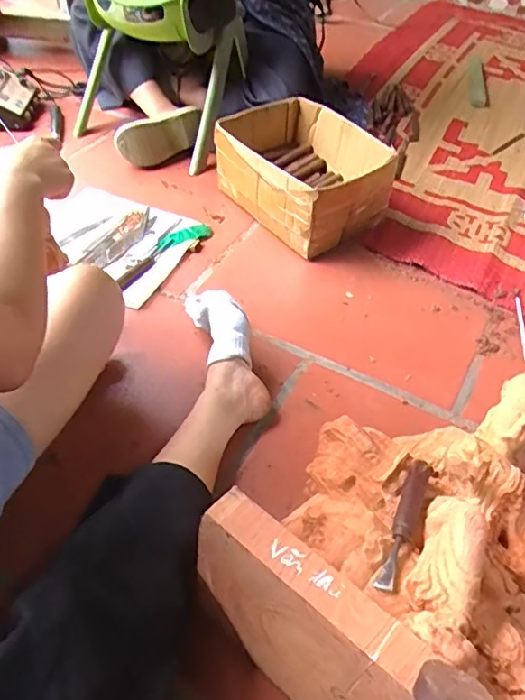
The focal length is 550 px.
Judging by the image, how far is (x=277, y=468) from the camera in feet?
2.595

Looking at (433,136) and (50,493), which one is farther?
(433,136)

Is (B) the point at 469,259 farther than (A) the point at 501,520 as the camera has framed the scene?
Yes

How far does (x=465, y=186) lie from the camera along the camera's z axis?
1260mm

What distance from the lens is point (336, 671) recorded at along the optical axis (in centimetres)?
47.1

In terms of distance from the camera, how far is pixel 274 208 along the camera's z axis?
1.063m

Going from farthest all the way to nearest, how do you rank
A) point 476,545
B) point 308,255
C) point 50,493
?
point 308,255, point 50,493, point 476,545

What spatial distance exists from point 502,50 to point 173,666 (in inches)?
76.99

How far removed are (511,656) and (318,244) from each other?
750mm

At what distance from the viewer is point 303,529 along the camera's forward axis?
0.573 metres

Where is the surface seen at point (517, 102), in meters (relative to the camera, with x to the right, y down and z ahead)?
(0.706, -0.686, 1.522)

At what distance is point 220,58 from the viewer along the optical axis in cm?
122.9

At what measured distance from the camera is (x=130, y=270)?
1.070 m

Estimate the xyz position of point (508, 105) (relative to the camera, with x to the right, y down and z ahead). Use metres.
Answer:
(0.674, -0.669, 1.505)

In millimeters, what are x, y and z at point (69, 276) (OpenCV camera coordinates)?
(-250, -95, 710)

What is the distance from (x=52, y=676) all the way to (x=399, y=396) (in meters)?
0.605

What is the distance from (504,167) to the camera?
4.278 feet

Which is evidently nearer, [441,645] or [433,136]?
[441,645]

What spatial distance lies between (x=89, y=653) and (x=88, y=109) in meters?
1.290

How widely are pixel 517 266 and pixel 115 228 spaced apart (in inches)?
32.07

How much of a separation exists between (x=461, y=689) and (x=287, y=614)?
163mm

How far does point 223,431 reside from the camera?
775 millimetres

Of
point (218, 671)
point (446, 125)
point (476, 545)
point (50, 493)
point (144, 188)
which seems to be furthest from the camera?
point (446, 125)
